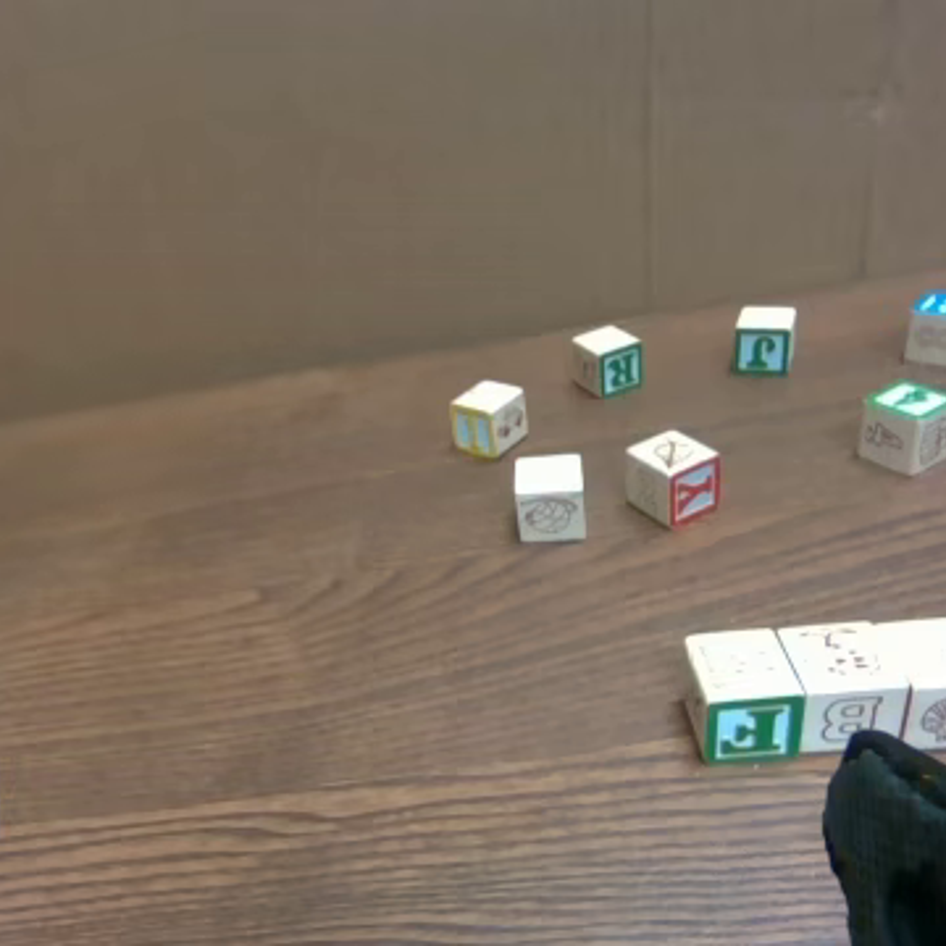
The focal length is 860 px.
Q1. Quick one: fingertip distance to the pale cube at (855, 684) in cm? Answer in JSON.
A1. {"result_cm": 22.4}

